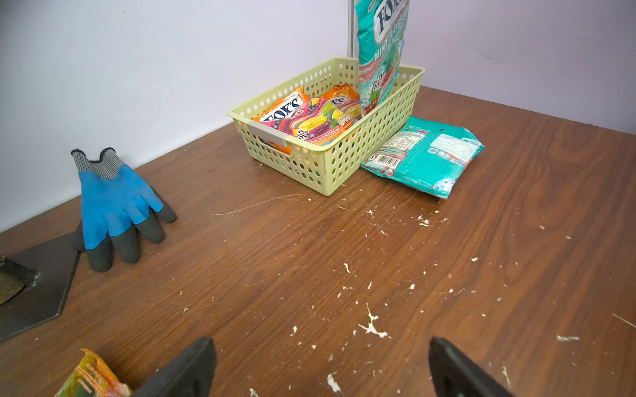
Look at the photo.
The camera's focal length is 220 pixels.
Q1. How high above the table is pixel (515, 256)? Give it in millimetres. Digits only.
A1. 0

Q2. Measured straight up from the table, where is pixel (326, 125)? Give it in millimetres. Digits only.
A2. 53

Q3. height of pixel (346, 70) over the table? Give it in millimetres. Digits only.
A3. 63

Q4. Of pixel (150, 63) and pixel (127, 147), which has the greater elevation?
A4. pixel (150, 63)

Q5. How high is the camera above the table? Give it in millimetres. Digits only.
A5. 232

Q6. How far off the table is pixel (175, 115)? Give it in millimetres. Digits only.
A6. 46

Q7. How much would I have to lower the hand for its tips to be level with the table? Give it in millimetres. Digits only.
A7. 129

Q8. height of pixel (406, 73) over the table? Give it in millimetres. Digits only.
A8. 78

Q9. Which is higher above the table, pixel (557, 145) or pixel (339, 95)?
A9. pixel (339, 95)

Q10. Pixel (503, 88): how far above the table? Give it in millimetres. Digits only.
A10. 17

